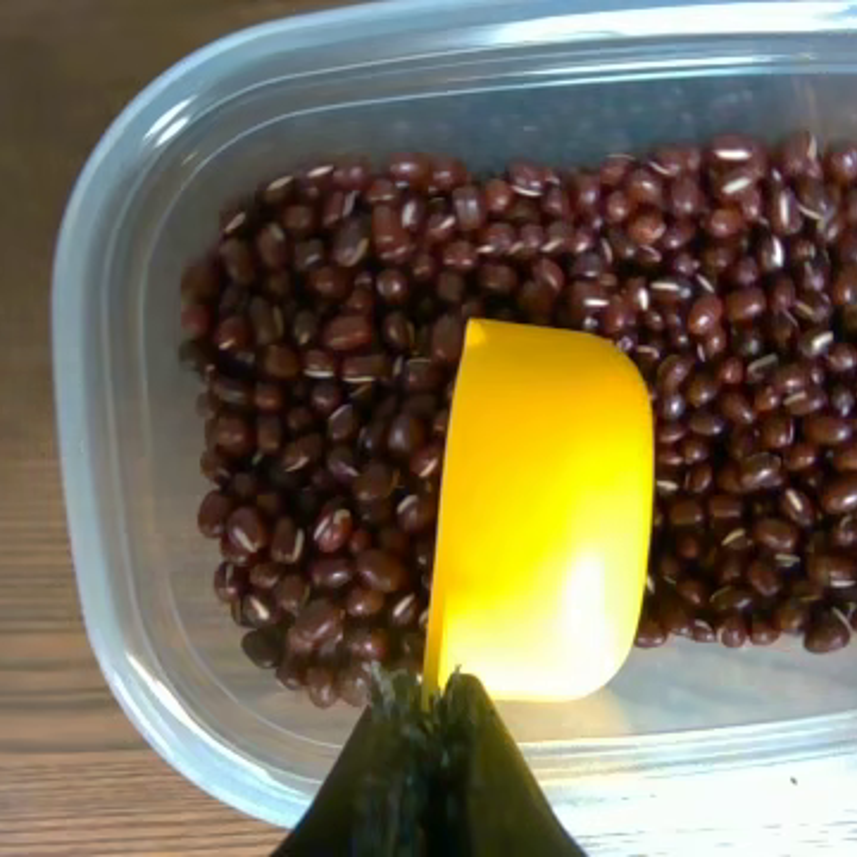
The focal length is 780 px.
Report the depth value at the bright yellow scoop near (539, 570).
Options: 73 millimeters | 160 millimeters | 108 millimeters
108 millimeters
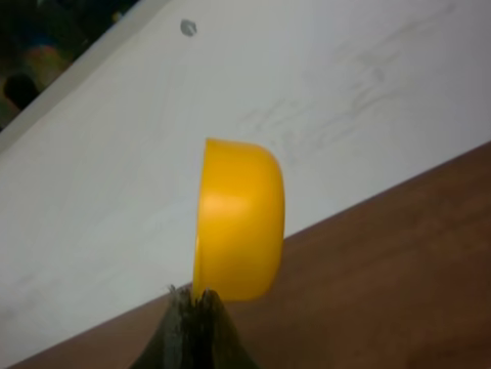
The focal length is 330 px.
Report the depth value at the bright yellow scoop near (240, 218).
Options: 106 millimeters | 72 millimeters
106 millimeters
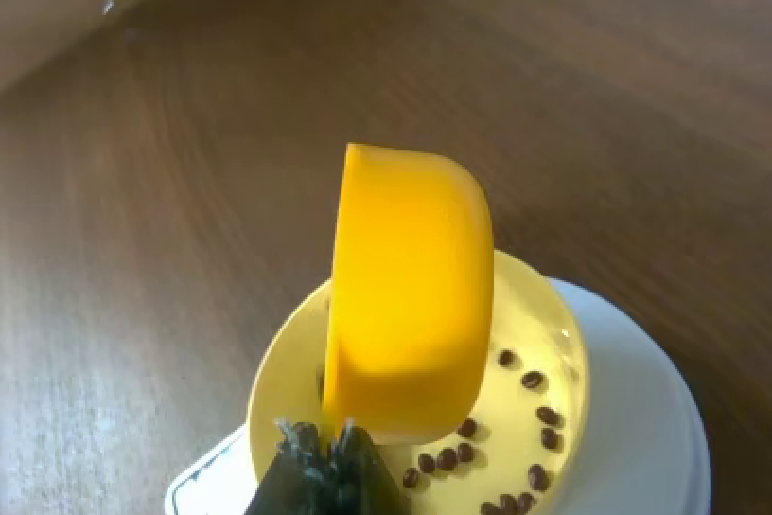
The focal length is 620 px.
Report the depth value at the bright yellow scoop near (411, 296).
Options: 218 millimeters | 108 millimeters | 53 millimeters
108 millimeters
